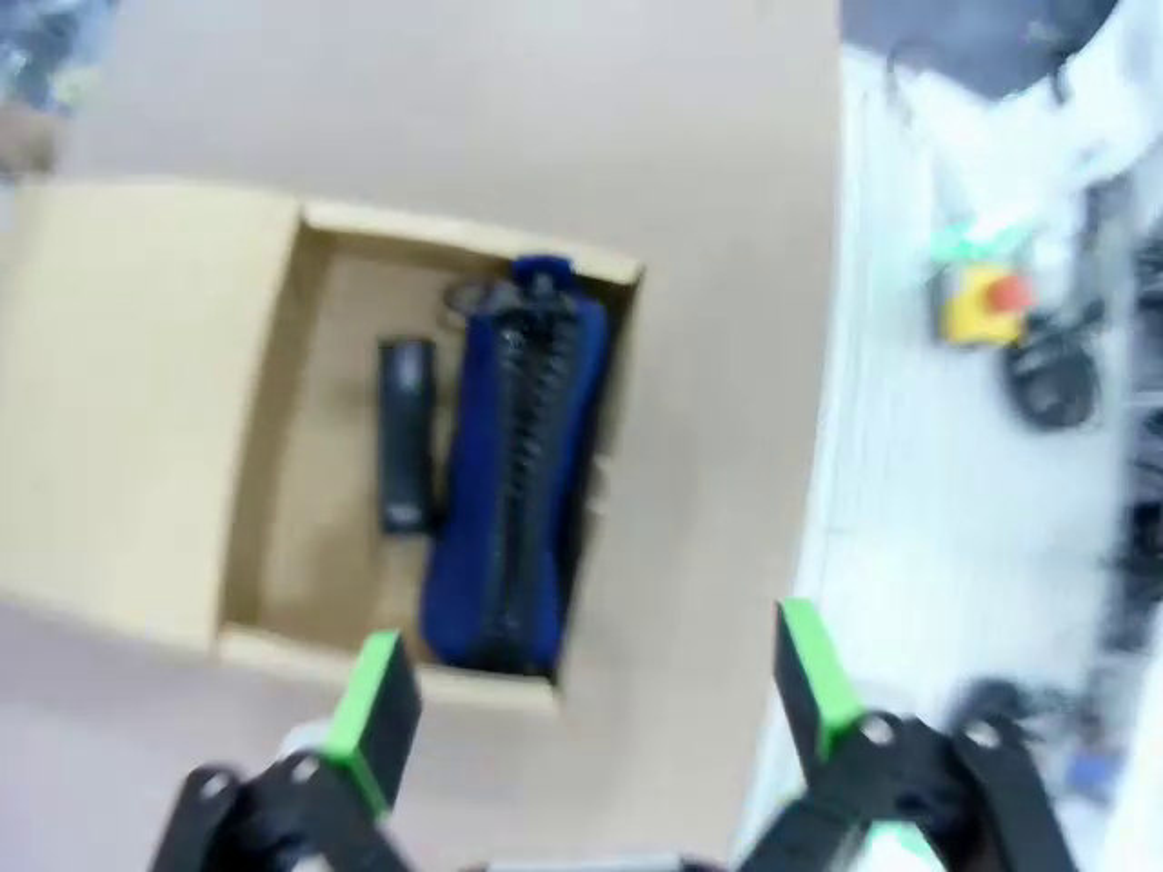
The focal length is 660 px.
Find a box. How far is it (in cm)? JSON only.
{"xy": [137, 393], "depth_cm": 27.9}
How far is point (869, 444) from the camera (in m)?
0.601
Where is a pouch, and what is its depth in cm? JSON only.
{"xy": [516, 471], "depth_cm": 29.6}
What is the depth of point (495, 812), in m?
0.392
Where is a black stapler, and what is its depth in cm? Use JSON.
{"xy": [404, 438], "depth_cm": 34.6}
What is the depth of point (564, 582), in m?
0.349
